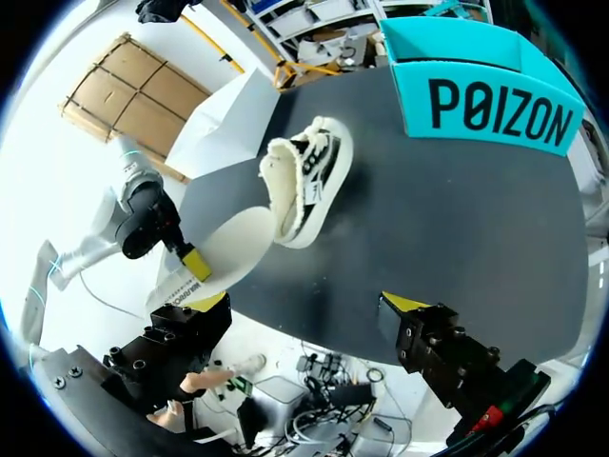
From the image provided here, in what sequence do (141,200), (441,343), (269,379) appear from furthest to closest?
(269,379) → (141,200) → (441,343)

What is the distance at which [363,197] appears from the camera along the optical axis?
1.047 feet

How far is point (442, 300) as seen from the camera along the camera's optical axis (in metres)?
0.210

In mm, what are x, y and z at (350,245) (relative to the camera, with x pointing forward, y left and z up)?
(304, -69, -29)

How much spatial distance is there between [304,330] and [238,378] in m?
1.424

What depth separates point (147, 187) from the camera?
0.247 meters

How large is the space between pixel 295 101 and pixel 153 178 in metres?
0.454

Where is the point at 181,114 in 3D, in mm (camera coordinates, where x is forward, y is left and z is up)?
(1152, 957, 855)

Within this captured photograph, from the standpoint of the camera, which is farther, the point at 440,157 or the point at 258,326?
the point at 258,326

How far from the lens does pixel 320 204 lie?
0.318m

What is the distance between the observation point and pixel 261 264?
38.0 centimetres

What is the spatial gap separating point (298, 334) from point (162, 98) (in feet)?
5.570

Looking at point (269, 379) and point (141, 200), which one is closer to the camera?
point (141, 200)

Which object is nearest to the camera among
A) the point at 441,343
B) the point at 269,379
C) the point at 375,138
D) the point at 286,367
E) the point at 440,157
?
the point at 441,343

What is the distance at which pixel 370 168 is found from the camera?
33.0 centimetres

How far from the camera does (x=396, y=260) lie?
262 mm

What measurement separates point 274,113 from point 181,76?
1.356m

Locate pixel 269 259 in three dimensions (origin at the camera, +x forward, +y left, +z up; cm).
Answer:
(37.4, 6.8, -6.3)

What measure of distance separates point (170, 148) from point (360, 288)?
1.518m

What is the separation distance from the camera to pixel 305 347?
0.915 m

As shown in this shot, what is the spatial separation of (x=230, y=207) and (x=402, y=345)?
19.37 inches

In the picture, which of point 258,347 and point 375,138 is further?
point 258,347

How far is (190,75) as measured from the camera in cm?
112.1
